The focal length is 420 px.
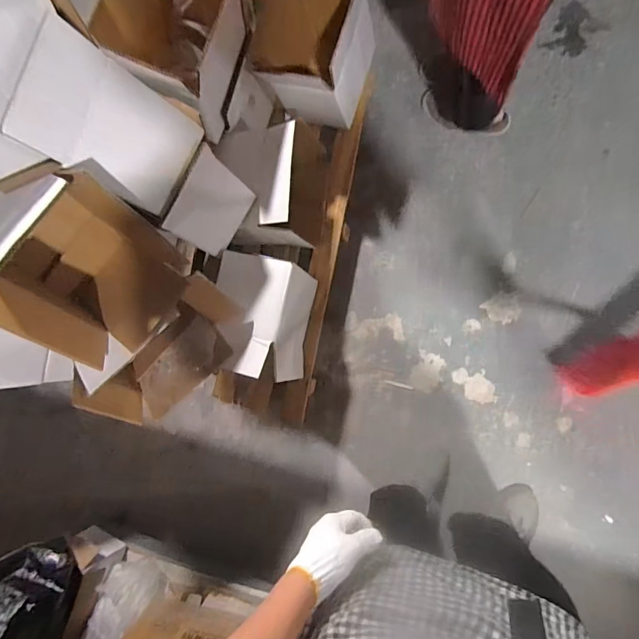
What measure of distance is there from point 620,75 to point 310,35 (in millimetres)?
787

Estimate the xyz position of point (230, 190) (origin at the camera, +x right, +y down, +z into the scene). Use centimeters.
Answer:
(-18.1, -26.0, 85.3)

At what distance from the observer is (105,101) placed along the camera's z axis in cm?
60.5

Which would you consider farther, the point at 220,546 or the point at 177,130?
the point at 220,546

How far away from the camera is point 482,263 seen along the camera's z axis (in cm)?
111.1

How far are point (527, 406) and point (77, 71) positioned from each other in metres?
1.135

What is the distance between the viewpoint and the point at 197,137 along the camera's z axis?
73.2cm

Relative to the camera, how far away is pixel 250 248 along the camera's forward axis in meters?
1.150

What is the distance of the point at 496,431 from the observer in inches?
42.10

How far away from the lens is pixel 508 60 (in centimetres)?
74.8

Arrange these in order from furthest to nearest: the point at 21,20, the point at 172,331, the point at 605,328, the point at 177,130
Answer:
the point at 605,328 > the point at 172,331 > the point at 177,130 > the point at 21,20

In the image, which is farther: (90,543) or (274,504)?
(274,504)

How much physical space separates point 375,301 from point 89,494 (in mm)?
1137

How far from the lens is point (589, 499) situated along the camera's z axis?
1.030 m

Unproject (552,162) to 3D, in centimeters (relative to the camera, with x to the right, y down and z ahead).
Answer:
(59.4, -39.9, 108.3)

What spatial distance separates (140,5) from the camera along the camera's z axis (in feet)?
2.716

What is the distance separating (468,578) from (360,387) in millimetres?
659

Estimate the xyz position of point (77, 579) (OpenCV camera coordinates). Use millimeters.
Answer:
(-564, 605, 952)

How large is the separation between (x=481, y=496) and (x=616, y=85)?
108.2 cm

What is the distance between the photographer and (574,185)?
107.1cm

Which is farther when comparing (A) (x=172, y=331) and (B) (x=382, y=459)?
(B) (x=382, y=459)

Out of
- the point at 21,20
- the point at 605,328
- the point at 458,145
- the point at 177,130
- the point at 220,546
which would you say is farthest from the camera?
the point at 220,546

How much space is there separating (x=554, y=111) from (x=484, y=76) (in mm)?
461
